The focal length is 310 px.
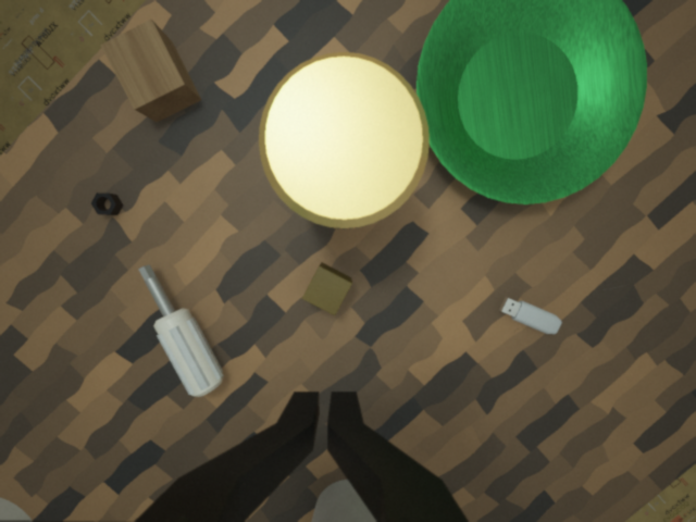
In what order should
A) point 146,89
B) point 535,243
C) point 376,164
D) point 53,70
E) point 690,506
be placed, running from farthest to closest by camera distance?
point 690,506 > point 53,70 > point 535,243 > point 146,89 > point 376,164

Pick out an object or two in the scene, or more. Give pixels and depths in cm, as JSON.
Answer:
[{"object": "nut", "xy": [101, 200], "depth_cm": 23.4}, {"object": "plug", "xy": [531, 315], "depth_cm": 24.4}, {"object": "plate", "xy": [532, 94], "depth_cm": 23.1}, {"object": "screwdriver", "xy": [184, 342], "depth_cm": 22.4}, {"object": "can", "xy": [344, 140], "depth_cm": 12.9}, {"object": "cube", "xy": [327, 288], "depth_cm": 22.0}]

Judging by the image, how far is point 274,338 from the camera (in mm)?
251

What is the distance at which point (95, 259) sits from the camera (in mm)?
242

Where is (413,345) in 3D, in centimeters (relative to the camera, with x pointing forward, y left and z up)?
(25.3, -5.4, -6.9)

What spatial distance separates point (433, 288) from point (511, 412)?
0.417 feet

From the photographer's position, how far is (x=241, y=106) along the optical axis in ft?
0.762

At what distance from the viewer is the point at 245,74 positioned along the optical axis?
230 millimetres

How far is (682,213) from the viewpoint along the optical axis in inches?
9.66

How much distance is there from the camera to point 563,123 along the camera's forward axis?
9.17 inches

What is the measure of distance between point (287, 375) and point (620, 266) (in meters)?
0.285

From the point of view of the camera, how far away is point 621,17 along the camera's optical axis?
0.211 metres

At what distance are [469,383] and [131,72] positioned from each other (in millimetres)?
339

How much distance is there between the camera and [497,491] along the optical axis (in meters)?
0.267

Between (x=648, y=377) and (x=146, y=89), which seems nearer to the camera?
(x=146, y=89)

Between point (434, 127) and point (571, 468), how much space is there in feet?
1.009

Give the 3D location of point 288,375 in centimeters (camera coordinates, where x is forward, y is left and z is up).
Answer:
(25.4, 4.9, -9.5)

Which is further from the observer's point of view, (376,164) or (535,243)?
(535,243)
